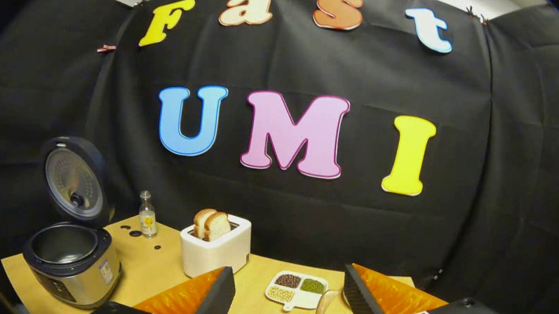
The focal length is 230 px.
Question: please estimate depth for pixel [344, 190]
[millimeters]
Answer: about 719 mm

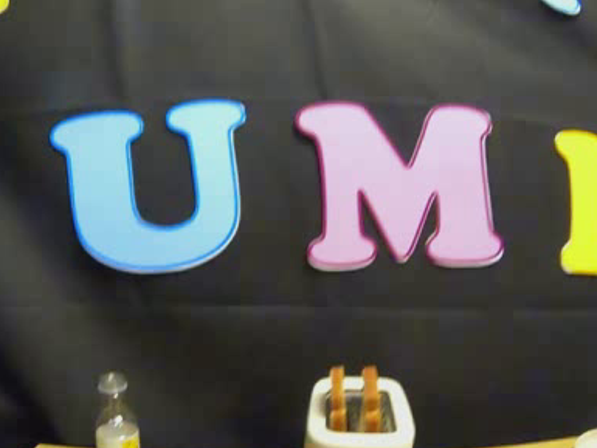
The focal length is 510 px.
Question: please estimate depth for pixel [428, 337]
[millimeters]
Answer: about 843 mm

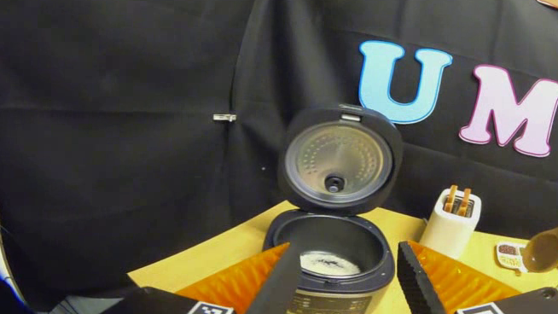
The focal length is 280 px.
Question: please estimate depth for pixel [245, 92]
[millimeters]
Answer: about 1142 mm

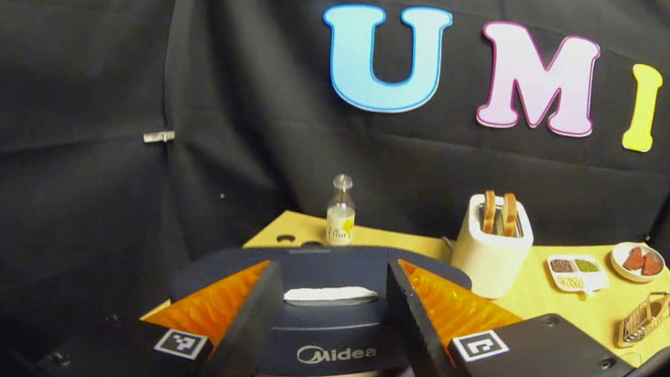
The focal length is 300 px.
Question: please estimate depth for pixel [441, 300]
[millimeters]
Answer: about 113 mm

